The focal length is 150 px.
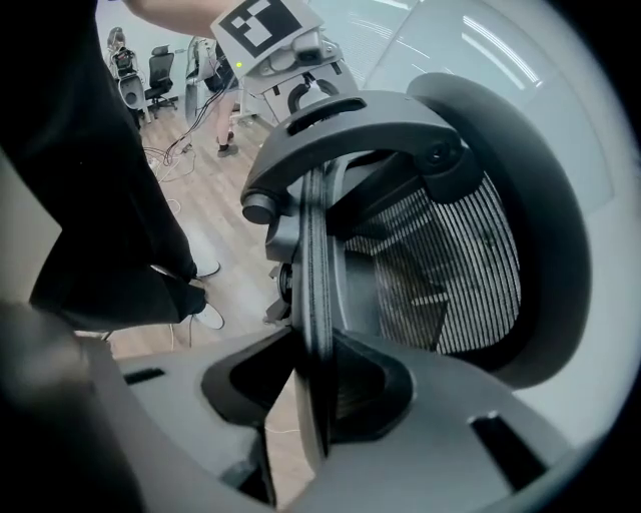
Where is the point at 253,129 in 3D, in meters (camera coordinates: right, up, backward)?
(-0.895, 1.720, -1.620)

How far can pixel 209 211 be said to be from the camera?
1078mm

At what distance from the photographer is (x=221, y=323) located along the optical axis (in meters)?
0.809

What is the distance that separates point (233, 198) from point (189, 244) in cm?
53.9

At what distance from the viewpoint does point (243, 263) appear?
103.8 cm

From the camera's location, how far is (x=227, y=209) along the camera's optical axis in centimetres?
113.6

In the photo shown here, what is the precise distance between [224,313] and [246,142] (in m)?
1.878

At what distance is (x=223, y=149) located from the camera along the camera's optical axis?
1.320 meters

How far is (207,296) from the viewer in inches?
34.47

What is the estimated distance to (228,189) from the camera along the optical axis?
3.941 feet

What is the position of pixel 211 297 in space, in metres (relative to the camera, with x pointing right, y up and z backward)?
(-0.729, -0.286, -0.880)

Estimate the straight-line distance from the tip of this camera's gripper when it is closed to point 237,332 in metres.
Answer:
1.029

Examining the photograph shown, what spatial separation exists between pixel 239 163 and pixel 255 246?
994 millimetres

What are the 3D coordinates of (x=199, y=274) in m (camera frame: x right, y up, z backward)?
(-0.810, -0.129, -0.864)

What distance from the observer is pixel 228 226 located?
109.1cm

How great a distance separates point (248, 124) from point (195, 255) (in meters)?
2.006

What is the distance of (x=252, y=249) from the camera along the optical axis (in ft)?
3.586

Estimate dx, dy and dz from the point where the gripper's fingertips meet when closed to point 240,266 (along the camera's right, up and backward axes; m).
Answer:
(-0.562, -0.027, -0.917)

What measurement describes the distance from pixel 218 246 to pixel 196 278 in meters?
0.280

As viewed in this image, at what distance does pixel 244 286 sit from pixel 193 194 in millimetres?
980
